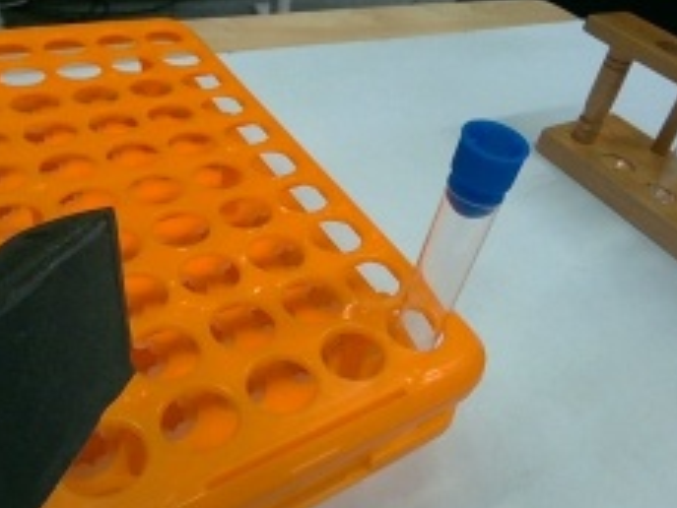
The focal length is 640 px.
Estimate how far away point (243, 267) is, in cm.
19.7
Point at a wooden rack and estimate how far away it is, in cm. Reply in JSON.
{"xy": [592, 146], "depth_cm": 37.0}
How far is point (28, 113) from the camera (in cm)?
24.0
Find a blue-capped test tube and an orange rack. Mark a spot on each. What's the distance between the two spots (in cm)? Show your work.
Blue-capped test tube: at (495, 149), depth ≈ 15.0 cm
Orange rack: at (75, 116), depth ≈ 24.4 cm
Gap in the image plane ≈ 14.4 cm
Depth gap = 24.4 − 15.0 = 9.4 cm
Total distance = √(gap in the image plane² + depth gap²) = √(14.4² + 9.4²) = 17.2 cm
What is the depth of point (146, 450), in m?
0.146
